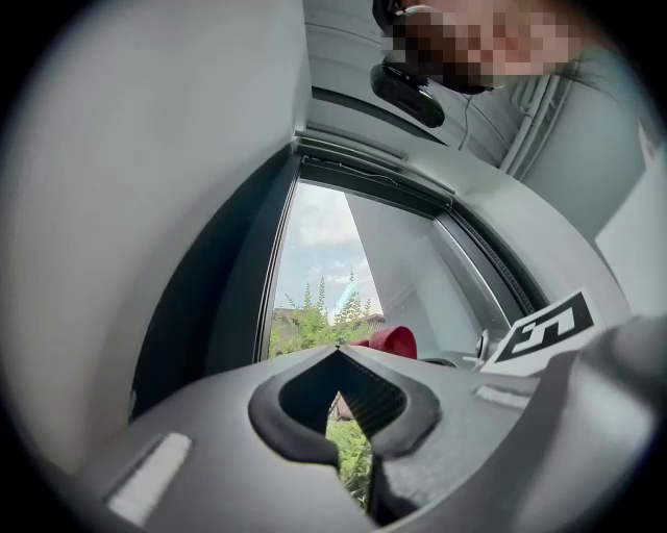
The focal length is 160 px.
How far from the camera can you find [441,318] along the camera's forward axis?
0.64m

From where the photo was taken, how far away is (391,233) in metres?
1.16

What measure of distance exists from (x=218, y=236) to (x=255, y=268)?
0.04 metres

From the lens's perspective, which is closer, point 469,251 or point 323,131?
point 469,251

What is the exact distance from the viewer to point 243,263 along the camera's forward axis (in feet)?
0.39

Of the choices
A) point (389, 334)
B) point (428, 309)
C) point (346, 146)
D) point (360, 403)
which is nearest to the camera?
point (360, 403)

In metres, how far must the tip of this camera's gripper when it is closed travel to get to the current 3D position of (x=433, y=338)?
0.81

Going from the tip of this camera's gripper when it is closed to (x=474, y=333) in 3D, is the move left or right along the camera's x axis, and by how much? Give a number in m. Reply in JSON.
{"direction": "right", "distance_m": 0.520}

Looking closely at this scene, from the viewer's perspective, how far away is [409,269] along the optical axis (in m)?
0.93

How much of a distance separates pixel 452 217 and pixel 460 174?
261mm

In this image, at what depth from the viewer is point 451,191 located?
23.35 inches

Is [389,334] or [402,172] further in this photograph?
[402,172]

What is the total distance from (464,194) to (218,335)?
3.045ft

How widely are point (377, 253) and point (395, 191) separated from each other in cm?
85.6

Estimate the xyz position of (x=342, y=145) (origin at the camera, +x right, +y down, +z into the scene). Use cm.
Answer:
(2.4, -40.5, 44.7)

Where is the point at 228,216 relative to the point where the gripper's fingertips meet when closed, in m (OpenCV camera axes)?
(-0.098, -0.097, 0.006)

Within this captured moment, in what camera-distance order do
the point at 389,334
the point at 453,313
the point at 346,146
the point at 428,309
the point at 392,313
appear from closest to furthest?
the point at 389,334 < the point at 346,146 < the point at 453,313 < the point at 428,309 < the point at 392,313

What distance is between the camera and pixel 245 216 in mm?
149

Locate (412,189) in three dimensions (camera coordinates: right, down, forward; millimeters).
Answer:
(289, -289, 522)

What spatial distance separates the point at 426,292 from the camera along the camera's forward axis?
757 mm

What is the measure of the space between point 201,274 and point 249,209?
10.4 cm

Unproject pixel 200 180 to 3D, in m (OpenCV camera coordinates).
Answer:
(-0.079, -0.051, 0.069)

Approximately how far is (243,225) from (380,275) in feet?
4.05

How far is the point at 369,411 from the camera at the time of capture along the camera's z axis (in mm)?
71

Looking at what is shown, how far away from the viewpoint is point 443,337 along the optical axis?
0.61 meters

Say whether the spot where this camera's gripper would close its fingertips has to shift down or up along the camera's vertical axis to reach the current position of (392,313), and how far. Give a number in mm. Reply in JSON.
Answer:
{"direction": "down", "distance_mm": 287}
